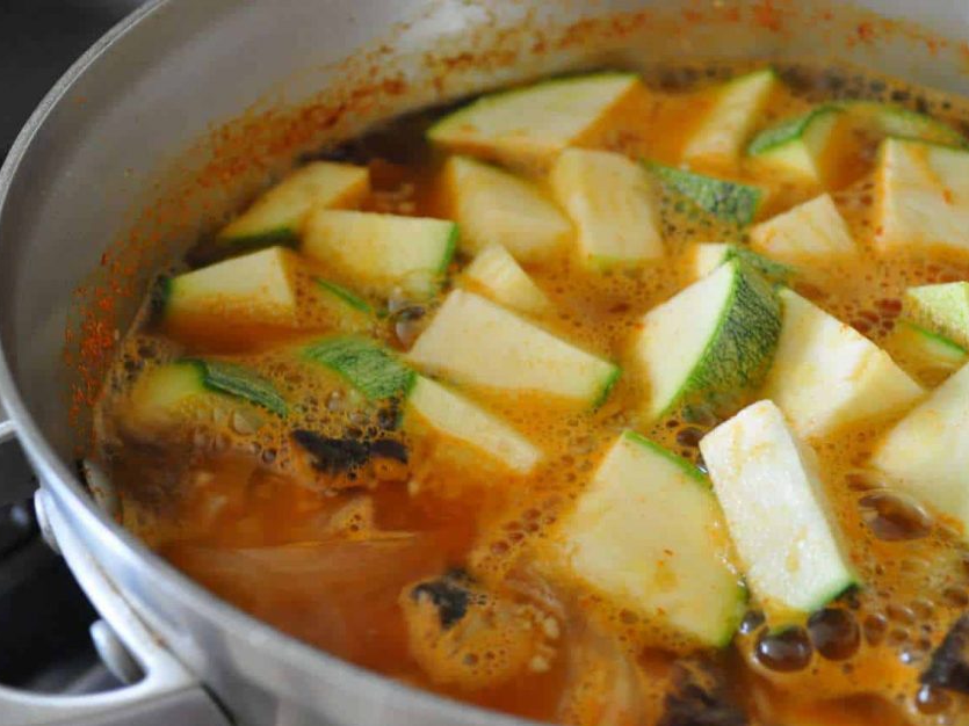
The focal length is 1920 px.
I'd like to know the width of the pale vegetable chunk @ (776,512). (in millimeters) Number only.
16
